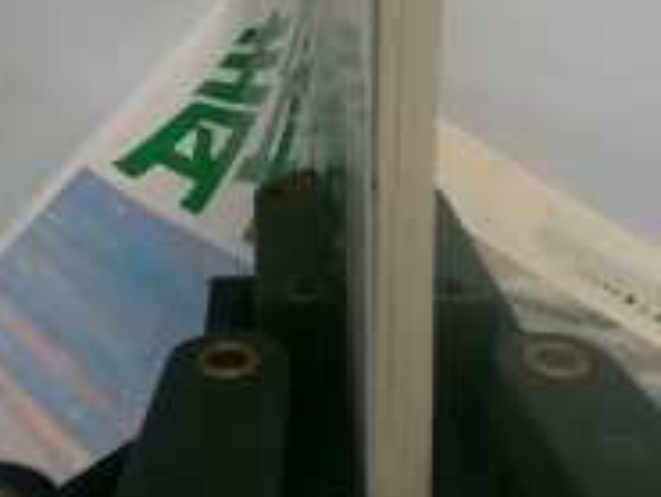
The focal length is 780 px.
Query: Next: pixel <455, 294> or the cover @ <55, 352>, which is closer to the camera?
Result: pixel <455, 294>
Query: depth from camera for pixel <116, 255>
Result: 0.23 metres
Query: Pixel <116, 173> — depth?
Result: 0.24 metres
Query: Estimate how far from the lens pixel <137, 327> is.
Result: 0.22 metres
Query: Can you tell me which is farther away, pixel <184, 452> or pixel <559, 166>?
Result: pixel <559, 166>
Query: I need to know: is pixel <623, 76> over 0.1 metres from the camera? Return a boolean.
Result: true
